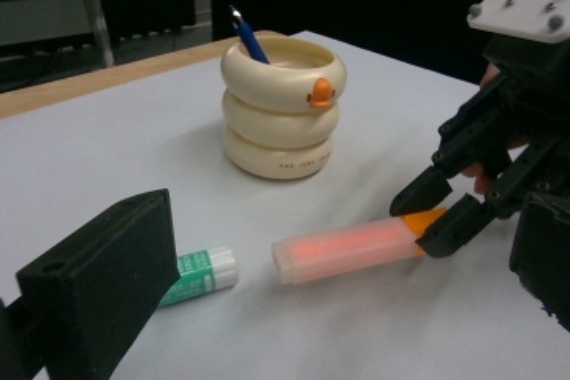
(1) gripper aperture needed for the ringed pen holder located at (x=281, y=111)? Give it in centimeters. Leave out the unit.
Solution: 9.6
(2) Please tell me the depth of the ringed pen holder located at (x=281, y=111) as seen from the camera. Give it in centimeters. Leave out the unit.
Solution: 26.0
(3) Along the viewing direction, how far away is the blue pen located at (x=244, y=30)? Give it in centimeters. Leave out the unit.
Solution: 27.2
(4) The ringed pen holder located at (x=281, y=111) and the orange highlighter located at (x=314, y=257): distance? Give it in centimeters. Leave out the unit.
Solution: 12.6
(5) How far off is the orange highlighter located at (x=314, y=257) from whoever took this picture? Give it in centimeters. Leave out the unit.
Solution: 18.1
